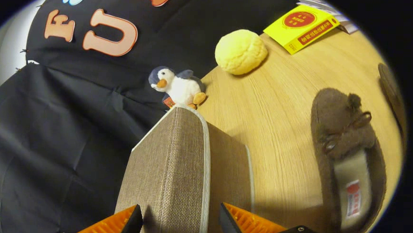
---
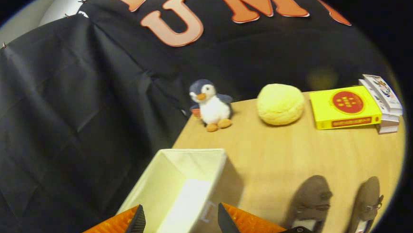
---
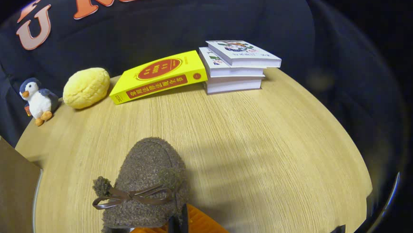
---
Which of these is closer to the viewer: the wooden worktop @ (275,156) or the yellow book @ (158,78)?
the wooden worktop

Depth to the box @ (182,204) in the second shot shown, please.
roughly 38.9 cm

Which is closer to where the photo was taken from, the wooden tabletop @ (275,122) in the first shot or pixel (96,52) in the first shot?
the wooden tabletop @ (275,122) in the first shot

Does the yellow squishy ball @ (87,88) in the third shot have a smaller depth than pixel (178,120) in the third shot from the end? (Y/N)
N

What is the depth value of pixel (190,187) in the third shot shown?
roughly 20.7 cm

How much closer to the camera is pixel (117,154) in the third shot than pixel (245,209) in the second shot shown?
5.9 cm

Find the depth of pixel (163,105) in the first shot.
roughly 100.6 cm

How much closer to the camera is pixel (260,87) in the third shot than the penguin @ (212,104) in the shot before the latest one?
22.0 cm

